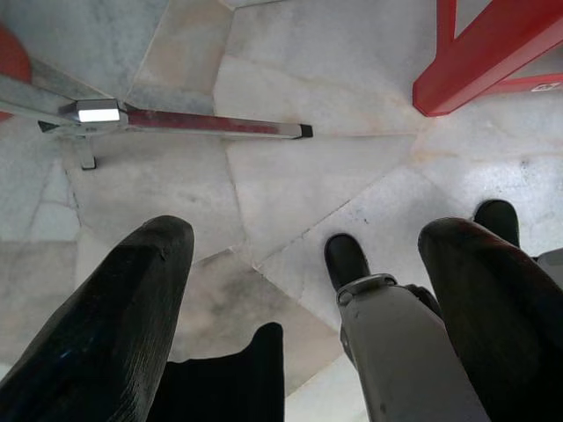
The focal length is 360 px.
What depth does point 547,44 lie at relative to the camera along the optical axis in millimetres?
346

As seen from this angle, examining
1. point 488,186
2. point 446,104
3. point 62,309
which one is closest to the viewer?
point 62,309

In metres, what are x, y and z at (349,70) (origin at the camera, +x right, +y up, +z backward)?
(0.113, 0.247, -0.623)

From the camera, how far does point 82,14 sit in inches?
25.51

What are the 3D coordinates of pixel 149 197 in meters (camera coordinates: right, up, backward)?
(-0.252, 0.027, -0.667)

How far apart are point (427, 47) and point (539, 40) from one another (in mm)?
290

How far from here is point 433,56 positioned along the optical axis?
608 millimetres

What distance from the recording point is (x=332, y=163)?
25.11 inches

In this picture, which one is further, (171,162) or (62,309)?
(171,162)

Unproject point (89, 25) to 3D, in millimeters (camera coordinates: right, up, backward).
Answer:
(-358, 342, -648)

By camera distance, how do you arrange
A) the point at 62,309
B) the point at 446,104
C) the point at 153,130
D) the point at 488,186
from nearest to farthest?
the point at 62,309, the point at 153,130, the point at 446,104, the point at 488,186

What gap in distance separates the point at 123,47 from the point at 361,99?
0.441m

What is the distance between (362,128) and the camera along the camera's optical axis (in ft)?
2.063

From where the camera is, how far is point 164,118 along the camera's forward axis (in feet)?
1.269

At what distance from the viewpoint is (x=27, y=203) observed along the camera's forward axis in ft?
2.252

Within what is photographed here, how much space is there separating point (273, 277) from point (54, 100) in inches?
17.95

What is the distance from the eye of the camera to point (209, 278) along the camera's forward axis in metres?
0.670

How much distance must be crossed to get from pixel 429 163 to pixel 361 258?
0.673ft

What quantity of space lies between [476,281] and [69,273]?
77.6 centimetres

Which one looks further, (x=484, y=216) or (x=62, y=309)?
(x=484, y=216)

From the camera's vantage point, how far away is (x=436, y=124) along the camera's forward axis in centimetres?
61.8

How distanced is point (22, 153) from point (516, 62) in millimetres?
811
